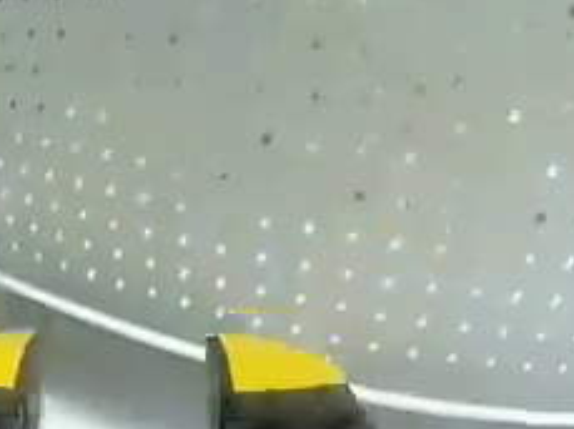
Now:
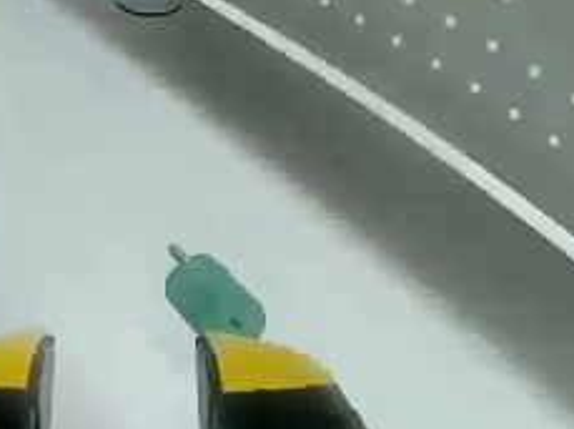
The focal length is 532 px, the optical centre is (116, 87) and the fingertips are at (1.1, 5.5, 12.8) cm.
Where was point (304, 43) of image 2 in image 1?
[72, 292]
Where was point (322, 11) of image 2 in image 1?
[87, 254]
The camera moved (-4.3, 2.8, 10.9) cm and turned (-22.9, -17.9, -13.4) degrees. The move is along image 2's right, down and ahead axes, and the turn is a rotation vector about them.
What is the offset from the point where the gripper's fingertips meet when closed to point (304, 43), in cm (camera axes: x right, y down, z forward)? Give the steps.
Match in image 1: (72, 292)
Lens distortion: too large to triangulate
Depth by eye ≈ 32.2 cm
Right of the camera ≈ 11.9 cm
Down from the camera ≈ -2.8 cm
From the fingertips = (right, down, depth) - fingertips = (11.9, -2.8, 32.2) - (1.1, 5.5, 12.8) = (10.8, -8.3, 19.4) cm
Between the fingers? no
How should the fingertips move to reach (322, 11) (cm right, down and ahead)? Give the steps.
Match in image 1: (87, 254)
Lens distortion: too large to triangulate
Depth by eye ≈ 30.0 cm
Right of the camera ≈ 12.3 cm
Down from the camera ≈ -4.6 cm
From the fingertips = (right, down, depth) - fingertips = (12.3, -4.6, 30.0) - (1.1, 5.5, 12.8) = (11.2, -10.1, 17.2) cm
Between the fingers? no
